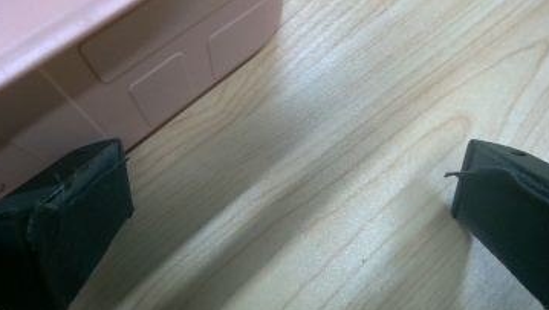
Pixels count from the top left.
Question: Please tell me whether the surface at (184, 188) or the surface at (100, 80) is farther from the camera.
Answer: the surface at (184, 188)

Question: How far does the surface at (274, 249) lie from the point of view of this shot?
Answer: 9.3 cm

Question: How far is the surface at (129, 286) from me, looking through this camera?
Answer: 8.8 cm

Question: How far apart are the surface at (548, 155) and the surface at (274, 249) in real space, point to point?
Answer: 9.2 cm

Question: Depth estimate for the surface at (283, 266), please.
Answer: 9.1 cm

